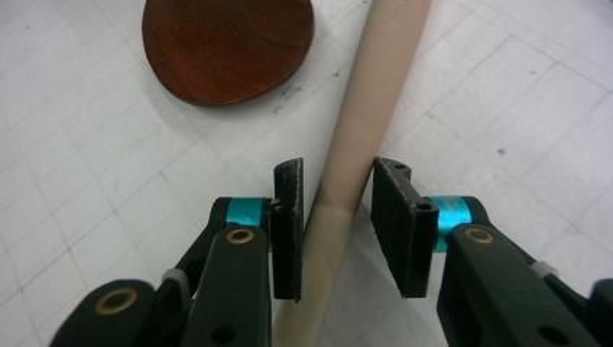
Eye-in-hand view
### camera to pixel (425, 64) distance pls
About 12.7 cm.

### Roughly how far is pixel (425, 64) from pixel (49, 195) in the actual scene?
About 17.2 cm.

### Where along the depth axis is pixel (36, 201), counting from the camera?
About 14.0 cm.

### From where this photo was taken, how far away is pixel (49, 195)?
About 13.9 cm.

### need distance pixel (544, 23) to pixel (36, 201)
About 22.7 cm.

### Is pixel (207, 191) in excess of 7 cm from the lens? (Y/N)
Y.

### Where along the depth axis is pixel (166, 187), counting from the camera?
About 13.0 cm.

